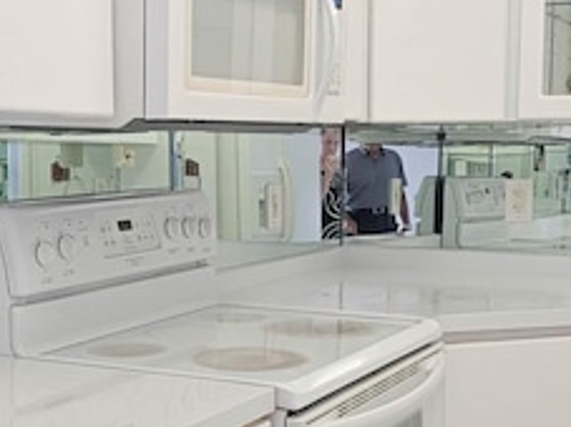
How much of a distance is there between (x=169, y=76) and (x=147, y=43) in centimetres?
6

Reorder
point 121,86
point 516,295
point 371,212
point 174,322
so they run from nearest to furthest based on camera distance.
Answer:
1. point 121,86
2. point 174,322
3. point 516,295
4. point 371,212

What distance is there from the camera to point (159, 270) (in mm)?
2144

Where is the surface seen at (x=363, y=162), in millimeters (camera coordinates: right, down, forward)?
(210, -138, 3000)

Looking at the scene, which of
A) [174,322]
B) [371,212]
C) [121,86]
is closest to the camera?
[121,86]

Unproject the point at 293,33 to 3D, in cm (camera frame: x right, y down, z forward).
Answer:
(1, -34, 210)

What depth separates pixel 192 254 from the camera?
2.24 m

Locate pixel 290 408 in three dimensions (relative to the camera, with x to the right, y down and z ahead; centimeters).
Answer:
(1, 28, 156)

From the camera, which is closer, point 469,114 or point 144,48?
point 144,48

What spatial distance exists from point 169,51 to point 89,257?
428 mm

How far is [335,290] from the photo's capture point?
2620mm

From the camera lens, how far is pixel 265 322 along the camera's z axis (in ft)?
6.94

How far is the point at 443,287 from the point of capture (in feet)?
8.79

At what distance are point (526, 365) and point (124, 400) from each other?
3.61 ft

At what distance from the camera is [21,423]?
1343 mm

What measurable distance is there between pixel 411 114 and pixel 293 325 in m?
0.82

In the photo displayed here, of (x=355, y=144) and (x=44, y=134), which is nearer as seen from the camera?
(x=44, y=134)

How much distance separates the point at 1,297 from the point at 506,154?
1601 millimetres

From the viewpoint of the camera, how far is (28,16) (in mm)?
1494

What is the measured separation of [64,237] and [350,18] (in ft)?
3.14

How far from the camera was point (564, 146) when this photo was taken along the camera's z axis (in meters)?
2.86

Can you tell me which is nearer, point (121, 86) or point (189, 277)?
point (121, 86)

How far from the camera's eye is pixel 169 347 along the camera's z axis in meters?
1.86
